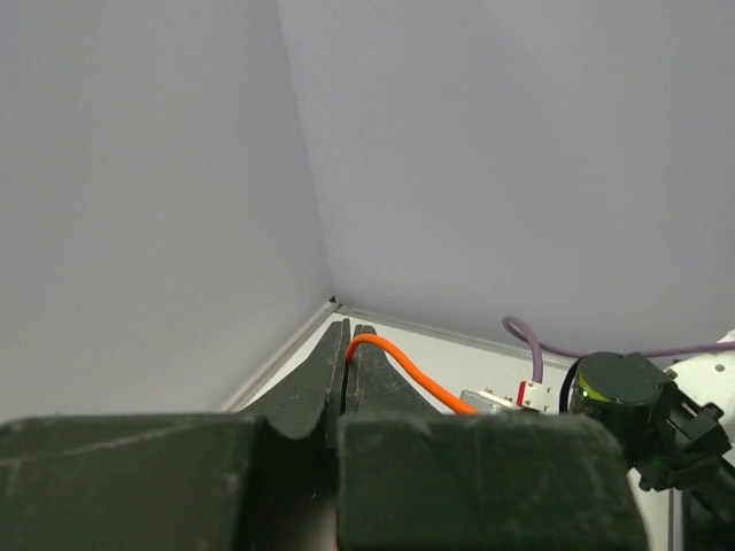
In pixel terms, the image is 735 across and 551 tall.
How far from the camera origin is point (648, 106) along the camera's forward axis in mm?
611

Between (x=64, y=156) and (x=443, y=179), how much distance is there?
58.2 cm

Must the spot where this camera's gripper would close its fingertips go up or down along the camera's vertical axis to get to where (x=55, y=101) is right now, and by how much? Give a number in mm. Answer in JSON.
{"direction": "up", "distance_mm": 225}

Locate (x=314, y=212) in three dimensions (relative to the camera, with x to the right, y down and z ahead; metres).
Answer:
(-0.128, -0.155, 1.010)

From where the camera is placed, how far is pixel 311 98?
0.874 metres

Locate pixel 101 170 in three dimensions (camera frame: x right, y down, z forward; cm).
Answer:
(-35.2, -14.6, 58.1)

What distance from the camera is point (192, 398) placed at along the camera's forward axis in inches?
31.88

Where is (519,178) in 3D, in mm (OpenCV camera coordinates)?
(250, -174, 754)

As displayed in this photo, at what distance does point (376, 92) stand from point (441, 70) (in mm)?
130

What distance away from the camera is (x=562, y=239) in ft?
2.537

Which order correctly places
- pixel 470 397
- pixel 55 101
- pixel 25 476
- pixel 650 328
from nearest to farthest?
pixel 25 476 < pixel 470 397 < pixel 55 101 < pixel 650 328

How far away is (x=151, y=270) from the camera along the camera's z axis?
0.680 meters

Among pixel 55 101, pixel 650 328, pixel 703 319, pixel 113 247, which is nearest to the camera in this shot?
pixel 55 101

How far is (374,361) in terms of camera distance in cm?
10.7

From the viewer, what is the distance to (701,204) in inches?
25.26

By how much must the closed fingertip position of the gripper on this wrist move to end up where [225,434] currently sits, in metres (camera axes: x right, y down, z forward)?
(-0.005, -0.005, -0.116)

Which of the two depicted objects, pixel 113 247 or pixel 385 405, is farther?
pixel 113 247

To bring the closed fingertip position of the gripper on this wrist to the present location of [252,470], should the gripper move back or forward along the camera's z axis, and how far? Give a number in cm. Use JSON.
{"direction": "back", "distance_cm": 11.0}

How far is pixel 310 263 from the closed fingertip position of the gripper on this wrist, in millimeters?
904

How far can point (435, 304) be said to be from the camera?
3.262 feet

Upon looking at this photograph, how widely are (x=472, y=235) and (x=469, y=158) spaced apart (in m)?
0.150

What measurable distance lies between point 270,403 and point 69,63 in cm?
61.8

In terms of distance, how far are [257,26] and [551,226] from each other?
1.994 ft

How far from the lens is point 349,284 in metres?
1.096

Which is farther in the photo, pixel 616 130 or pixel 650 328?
pixel 650 328

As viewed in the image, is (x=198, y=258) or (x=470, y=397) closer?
(x=470, y=397)

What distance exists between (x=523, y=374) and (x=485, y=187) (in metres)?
0.357
